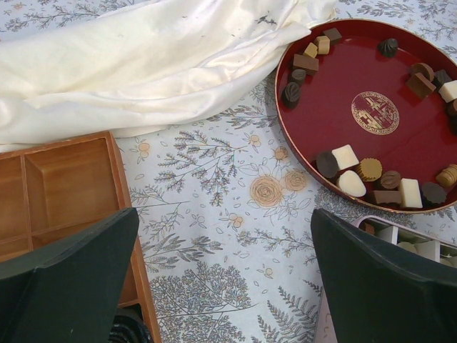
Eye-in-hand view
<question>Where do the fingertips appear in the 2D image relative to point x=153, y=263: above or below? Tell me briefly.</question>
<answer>The fingertips appear above point x=153, y=263 in the 2D image.</answer>
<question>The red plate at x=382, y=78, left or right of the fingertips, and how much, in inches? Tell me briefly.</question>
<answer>Something like 9.0 in to the right.</answer>
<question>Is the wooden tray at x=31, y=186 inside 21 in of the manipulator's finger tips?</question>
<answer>Yes.</answer>
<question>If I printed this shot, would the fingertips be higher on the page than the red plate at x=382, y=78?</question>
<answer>No.</answer>
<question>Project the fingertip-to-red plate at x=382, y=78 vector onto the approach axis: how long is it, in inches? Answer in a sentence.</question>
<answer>It's 12.5 in.</answer>
